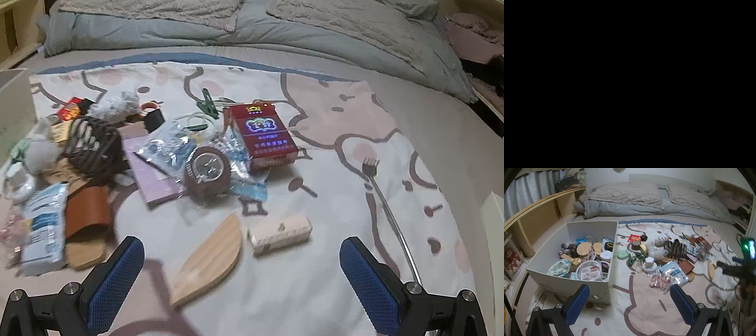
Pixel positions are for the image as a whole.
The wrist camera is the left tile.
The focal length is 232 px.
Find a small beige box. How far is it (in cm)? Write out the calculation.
Location: (281, 233)
Opposite edges: (276, 220), (284, 247)
Size in pixels = √((284 - 276)² + (247 - 220)²) = 28 px
Real size ≈ 2.5 cm
Depth = focal length × real size / size in pixels = 232 × 2.5 / 28 = 20.7 cm
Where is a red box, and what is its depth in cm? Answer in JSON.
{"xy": [263, 136], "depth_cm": 24.8}
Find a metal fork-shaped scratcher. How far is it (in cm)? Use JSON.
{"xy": [384, 203], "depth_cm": 24.2}
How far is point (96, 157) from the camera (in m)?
0.194
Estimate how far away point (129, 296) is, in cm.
15.0
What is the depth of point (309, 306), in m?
0.161
